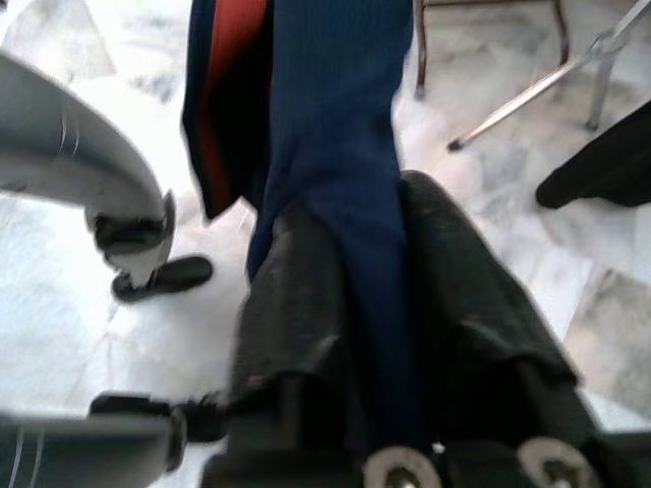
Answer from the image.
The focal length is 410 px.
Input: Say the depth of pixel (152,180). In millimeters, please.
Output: 444mm
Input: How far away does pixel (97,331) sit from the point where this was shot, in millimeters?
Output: 783mm
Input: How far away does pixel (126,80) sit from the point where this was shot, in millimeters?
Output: 1026mm
